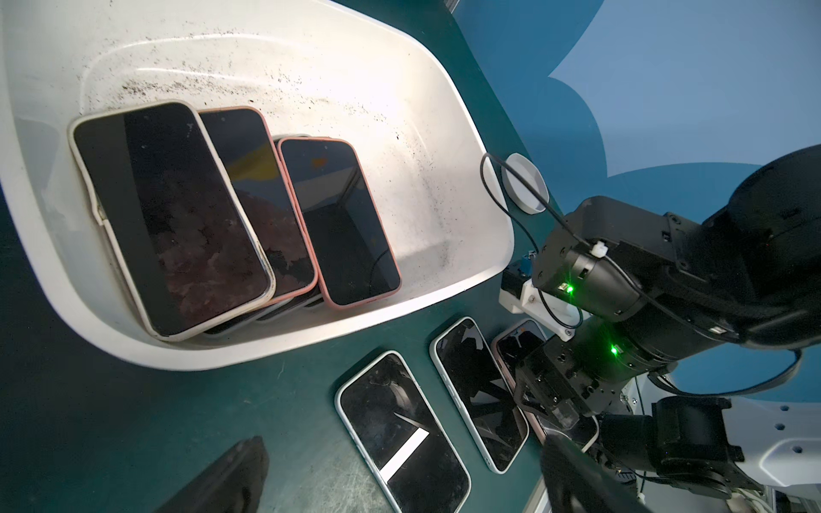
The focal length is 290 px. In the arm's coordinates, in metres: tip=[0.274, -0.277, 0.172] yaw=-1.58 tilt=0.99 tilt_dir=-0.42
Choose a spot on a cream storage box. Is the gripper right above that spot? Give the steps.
Cream storage box: pixel (400, 111)
Where the gripper would land: (299, 423)
Offset right in the picture ≈ 0.076 m
Offset up in the picture ≈ 0.341 m
Picture right, in the arm's axes = (cos(yaw), sin(yaw)) = (cos(-1.58), sin(-1.58)) = (-0.009, -1.000)
Picture up, in the arm's axes = (-sin(yaw), cos(yaw)) = (1.000, -0.009)
Move = offset right × picture right + offset up × picture up = 0.076 × (-0.009, -1.000) + 0.341 × (1.000, -0.009) = (0.340, -0.079) m
New position = tip + move = (0.274, -0.277) + (0.340, -0.079) = (0.614, -0.356) m
Distance to move = √(0.340² + (-0.079)²) = 0.349 m
Lined up (within 0.02 m)? 0.349 ≥ 0.02, so no
